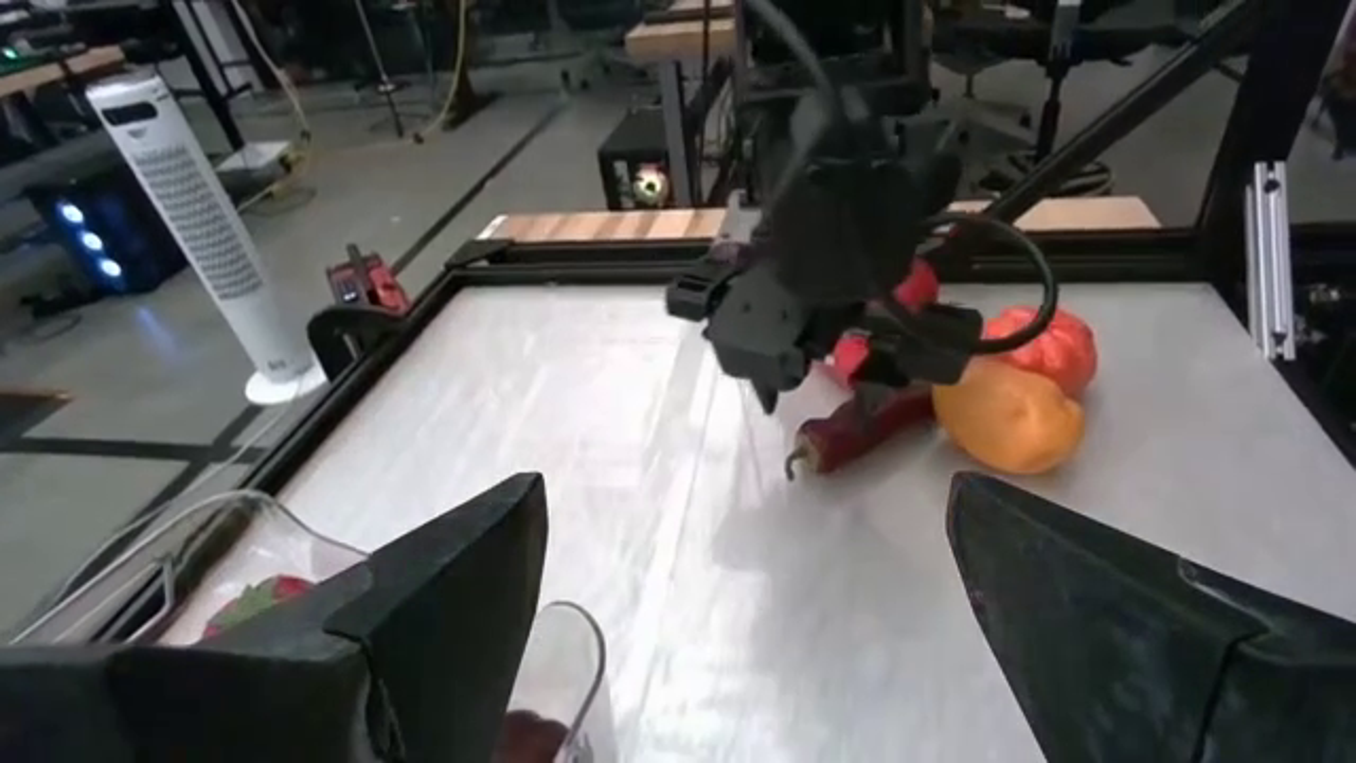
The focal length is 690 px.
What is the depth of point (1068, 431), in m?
0.417
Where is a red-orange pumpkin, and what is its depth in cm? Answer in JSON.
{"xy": [1056, 357], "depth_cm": 46.2}
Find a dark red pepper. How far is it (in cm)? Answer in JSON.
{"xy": [835, 437], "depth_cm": 45.4}
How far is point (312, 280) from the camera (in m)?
2.855
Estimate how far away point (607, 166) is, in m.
2.299
